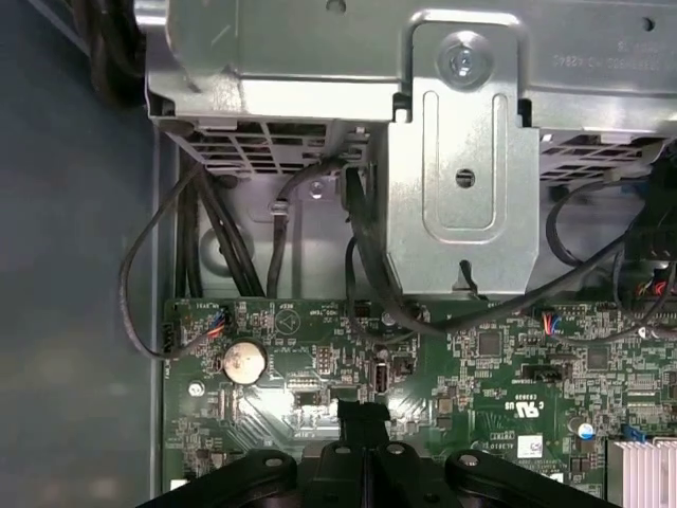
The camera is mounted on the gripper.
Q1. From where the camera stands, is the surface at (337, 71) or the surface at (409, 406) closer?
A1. Should be the surface at (337, 71).

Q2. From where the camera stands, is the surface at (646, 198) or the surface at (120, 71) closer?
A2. Should be the surface at (120, 71).

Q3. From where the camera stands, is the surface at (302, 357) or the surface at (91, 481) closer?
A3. Should be the surface at (91, 481).

